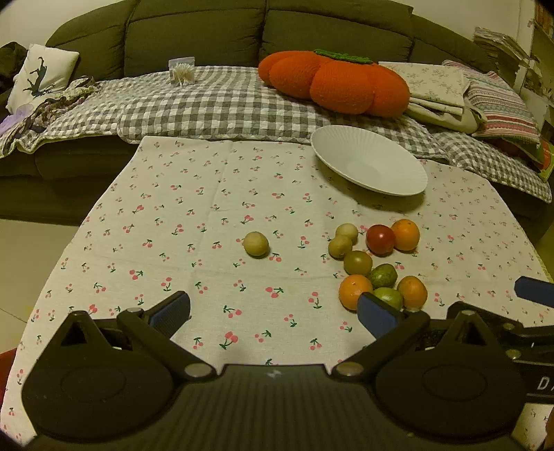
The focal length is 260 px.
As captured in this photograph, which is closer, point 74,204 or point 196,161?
point 196,161

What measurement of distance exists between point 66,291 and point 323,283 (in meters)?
0.287

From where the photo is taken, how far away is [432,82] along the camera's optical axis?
566 millimetres

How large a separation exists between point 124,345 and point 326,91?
479 millimetres

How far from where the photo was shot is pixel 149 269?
0.833 ft

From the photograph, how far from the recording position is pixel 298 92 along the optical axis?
0.456m

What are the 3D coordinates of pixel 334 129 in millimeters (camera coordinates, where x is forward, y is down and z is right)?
(442, -190, 114)

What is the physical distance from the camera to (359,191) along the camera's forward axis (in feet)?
1.237

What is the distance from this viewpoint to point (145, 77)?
0.711 metres

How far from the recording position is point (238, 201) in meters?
0.342

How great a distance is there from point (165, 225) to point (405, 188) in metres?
0.350

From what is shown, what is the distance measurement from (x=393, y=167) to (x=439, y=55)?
0.824 metres

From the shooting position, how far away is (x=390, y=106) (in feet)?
1.447

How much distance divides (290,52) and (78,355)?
619mm

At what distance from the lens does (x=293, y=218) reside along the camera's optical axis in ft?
1.070

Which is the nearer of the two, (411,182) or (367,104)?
(411,182)

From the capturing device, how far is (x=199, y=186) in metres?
0.357

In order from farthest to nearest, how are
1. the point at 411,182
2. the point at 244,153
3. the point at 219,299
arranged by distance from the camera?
1. the point at 244,153
2. the point at 411,182
3. the point at 219,299

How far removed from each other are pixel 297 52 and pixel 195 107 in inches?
10.46

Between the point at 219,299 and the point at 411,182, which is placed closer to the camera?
the point at 219,299

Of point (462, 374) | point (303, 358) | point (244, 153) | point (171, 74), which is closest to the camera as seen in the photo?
point (462, 374)

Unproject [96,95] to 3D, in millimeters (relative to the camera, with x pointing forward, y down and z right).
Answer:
(612, -454, -584)

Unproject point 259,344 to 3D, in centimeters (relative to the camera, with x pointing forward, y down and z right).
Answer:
(21.0, 9.6, -1.2)
